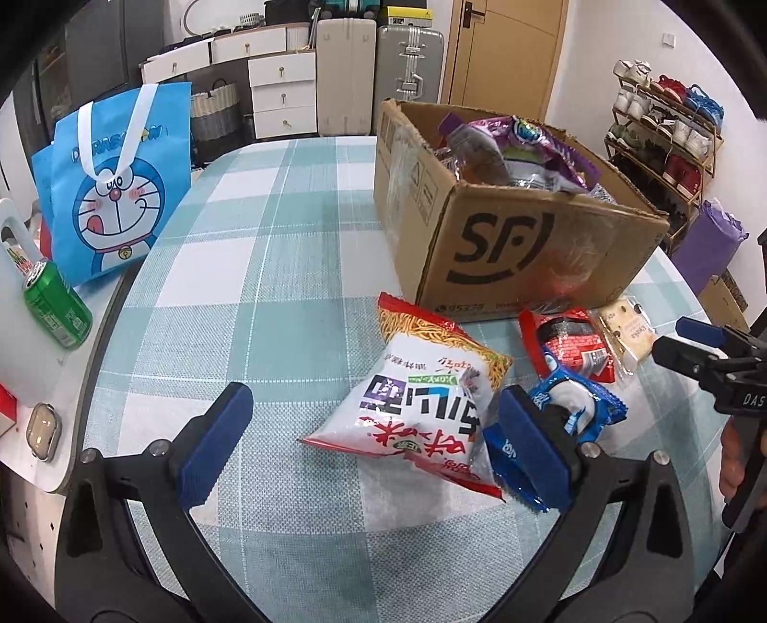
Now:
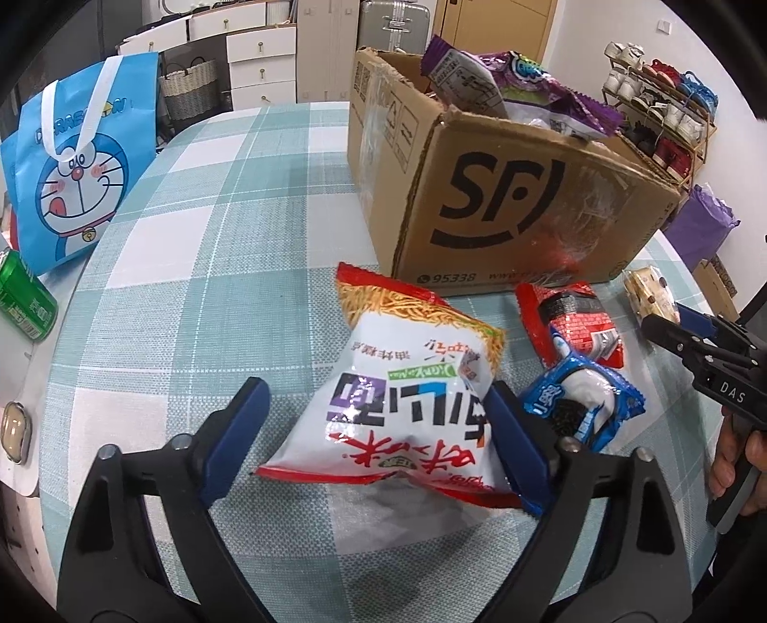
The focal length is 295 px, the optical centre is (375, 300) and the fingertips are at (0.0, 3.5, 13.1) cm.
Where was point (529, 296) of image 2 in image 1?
[529, 322]
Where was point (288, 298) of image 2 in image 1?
[328, 323]
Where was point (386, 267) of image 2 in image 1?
[410, 298]
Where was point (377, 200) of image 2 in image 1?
[402, 242]
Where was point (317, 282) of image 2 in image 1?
[352, 310]
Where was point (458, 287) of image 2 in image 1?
[469, 315]
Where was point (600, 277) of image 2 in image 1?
[597, 302]
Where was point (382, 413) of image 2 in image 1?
[400, 405]
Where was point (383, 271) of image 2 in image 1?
[410, 302]
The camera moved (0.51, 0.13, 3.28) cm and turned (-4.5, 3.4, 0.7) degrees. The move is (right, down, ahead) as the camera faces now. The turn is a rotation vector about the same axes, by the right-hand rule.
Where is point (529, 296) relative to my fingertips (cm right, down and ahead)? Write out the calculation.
Match in image 1: (529, 322)
Lens distortion: too large to triangulate
Estimated depth: about 15.0 cm
Right of the camera: about 8.7 cm
Down from the camera: about -0.2 cm
From the fingertips = (right, down, depth) - fingertips = (8.7, -0.2, 15.0) - (0.0, 3.5, 13.1) = (8.7, -3.7, 1.9) cm
Would the fingertips close on that exact spot? no
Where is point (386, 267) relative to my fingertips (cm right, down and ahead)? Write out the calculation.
Match in image 1: (410, 298)
Lens distortion: small
With the camera's turn undone = (410, 298) rotated by (4.5, -3.4, -0.7) degrees = (392, 275)
Parallax in y = 275 - 267 = 8 px, too small to triangulate
Estimated depth: about 15.0 cm
Right of the camera = (x - centre x) * depth / focal length = (386 - 375) * 15.0 / 295 = 0.6 cm
Down from the camera = (y - centre y) * depth / focal length = (267 - 300) * 15.0 / 295 = -1.7 cm
From the fingertips = (right, down, depth) - fingertips = (0.6, -1.7, 15.0) - (0.0, 3.5, 13.1) = (0.6, -5.2, 1.9) cm
Would the fingertips close on that exact spot? no
